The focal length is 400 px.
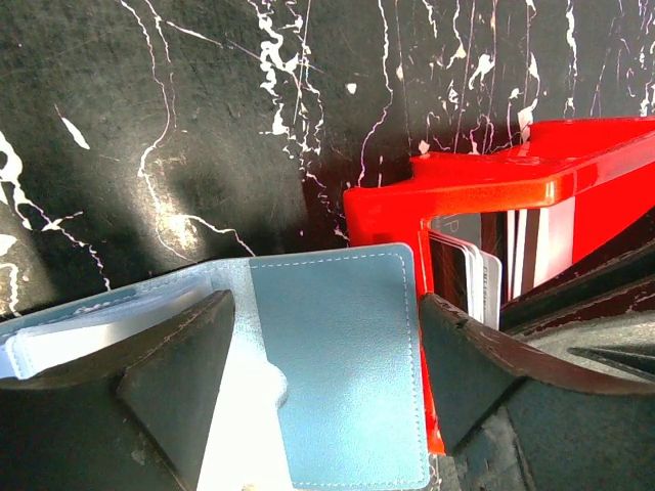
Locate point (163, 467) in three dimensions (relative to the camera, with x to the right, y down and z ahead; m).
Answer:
(-0.037, 0.049, 0.088)

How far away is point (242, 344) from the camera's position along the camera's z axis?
152 mm

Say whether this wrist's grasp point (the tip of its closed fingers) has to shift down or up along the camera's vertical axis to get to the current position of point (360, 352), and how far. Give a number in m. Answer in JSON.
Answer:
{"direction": "down", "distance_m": 0.020}

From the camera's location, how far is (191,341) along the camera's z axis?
106mm

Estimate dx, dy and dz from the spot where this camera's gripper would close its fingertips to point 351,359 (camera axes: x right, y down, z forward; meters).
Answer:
(0.010, 0.023, 0.002)

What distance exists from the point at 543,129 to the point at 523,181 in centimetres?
12.5

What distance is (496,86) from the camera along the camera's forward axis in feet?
0.686

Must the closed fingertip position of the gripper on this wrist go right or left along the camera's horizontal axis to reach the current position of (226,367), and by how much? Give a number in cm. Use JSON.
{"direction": "left", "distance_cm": 3.7}

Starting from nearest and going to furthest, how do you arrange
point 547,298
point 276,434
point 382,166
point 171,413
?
1. point 171,413
2. point 547,298
3. point 276,434
4. point 382,166

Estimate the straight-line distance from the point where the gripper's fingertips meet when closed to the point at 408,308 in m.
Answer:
0.031

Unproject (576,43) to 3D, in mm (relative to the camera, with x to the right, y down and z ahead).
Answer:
(149, -124, 237)

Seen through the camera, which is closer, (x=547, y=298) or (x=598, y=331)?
(x=598, y=331)

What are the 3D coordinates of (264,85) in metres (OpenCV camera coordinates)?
(-0.024, -0.060, 0.146)

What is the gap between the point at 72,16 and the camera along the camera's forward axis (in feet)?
0.371

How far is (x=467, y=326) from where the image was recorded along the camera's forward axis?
10.7 centimetres

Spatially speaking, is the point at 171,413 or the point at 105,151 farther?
the point at 105,151

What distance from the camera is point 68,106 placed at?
117 mm

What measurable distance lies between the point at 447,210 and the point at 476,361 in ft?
0.185

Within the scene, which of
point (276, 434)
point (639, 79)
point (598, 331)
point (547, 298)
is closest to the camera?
point (598, 331)

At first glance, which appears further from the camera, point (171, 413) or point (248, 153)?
point (248, 153)

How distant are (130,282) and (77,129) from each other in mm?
52

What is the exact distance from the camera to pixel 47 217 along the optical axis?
12.0 centimetres

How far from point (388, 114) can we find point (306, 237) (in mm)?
66

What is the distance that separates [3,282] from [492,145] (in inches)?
8.74

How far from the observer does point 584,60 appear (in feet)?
0.803

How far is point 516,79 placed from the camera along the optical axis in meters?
0.216

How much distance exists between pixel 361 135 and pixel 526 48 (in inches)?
4.68
